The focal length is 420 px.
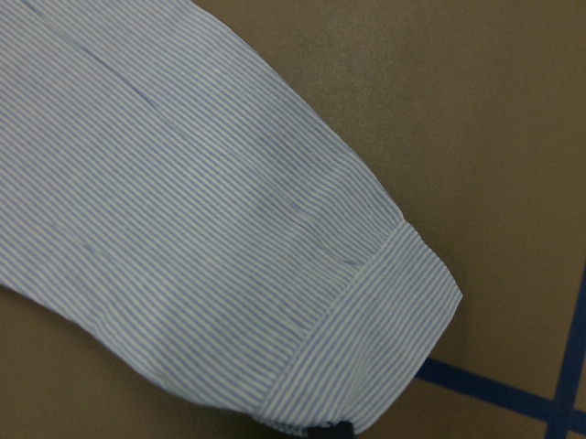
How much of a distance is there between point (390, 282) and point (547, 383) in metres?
0.086

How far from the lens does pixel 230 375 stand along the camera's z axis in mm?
158

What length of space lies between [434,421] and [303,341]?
7.2cm

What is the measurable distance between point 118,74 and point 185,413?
15.2 cm

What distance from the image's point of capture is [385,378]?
163 millimetres

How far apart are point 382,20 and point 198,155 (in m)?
0.111

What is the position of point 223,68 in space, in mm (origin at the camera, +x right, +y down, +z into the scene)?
(-32, -68, 193)

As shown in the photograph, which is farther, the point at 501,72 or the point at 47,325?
the point at 501,72

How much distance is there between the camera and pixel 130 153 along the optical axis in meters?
0.185

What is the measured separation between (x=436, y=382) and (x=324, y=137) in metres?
0.119

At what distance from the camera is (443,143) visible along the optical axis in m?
0.198

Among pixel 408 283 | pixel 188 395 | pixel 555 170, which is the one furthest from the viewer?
pixel 555 170

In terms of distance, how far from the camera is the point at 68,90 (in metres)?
0.189

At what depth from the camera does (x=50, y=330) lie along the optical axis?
17.6 centimetres

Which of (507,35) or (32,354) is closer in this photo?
(32,354)

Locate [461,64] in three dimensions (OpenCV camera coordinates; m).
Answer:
(0.081, -0.075, 0.205)

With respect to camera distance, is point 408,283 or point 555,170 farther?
point 555,170

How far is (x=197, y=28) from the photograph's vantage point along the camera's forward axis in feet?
0.646

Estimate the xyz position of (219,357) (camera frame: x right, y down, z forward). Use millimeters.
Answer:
(-28, 53, 161)

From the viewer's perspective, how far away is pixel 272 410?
0.498 feet

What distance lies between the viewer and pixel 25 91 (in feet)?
0.615

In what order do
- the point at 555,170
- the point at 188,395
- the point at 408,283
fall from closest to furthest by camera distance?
the point at 188,395, the point at 408,283, the point at 555,170

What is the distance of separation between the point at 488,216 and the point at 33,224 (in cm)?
19.7
